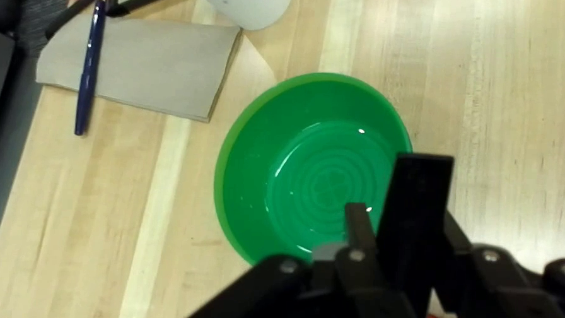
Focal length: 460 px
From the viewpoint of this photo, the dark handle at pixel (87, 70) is 45.6cm away.
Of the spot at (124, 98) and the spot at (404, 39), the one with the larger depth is the spot at (124, 98).
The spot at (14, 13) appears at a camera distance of 265.7cm.
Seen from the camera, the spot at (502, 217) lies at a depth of 25.6cm.
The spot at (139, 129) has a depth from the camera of 42.1cm.
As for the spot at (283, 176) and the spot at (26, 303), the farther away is the spot at (26, 303).
